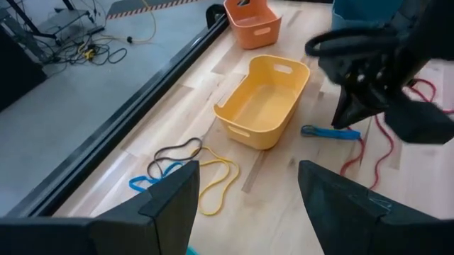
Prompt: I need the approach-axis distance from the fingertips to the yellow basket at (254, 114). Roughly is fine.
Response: 27 cm or so.

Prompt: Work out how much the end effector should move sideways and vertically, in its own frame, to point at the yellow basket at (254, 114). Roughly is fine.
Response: Shift 3 cm right and 5 cm down.

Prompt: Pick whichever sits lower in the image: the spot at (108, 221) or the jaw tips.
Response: In the image, the spot at (108, 221) appears lower than the jaw tips.

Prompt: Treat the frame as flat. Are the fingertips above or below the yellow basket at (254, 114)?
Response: In the frame, the fingertips are below the yellow basket at (254, 114).

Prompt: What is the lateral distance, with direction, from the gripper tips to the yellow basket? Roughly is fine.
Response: 3 cm right, roughly.

